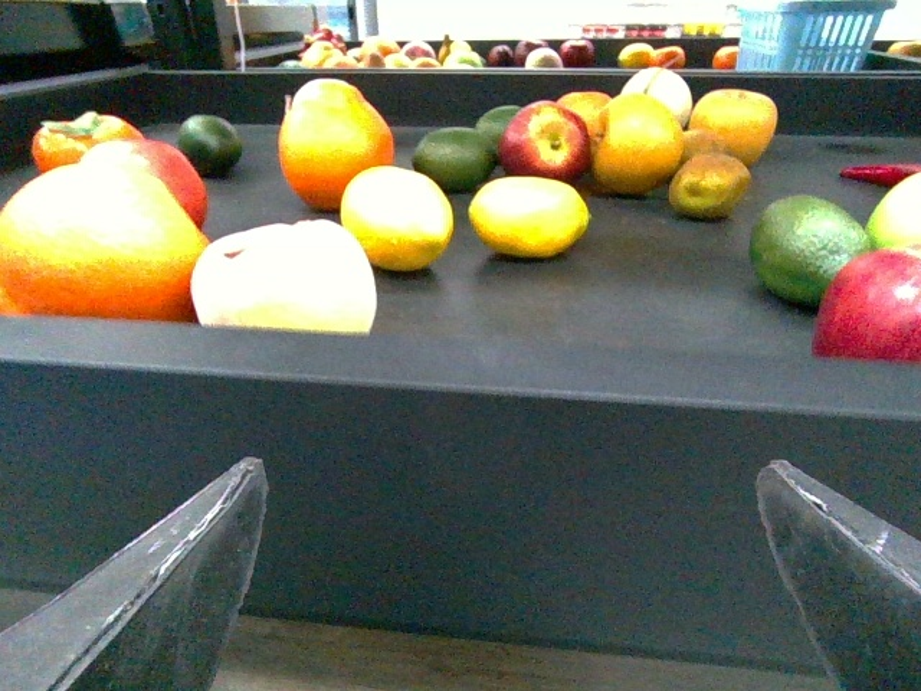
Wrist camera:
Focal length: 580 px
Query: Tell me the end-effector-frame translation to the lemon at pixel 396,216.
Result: 4.8 cm left, 3.4 cm down, 27.0 cm forward
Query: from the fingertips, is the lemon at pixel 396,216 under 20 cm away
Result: no
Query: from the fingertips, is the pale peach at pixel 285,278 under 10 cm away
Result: no
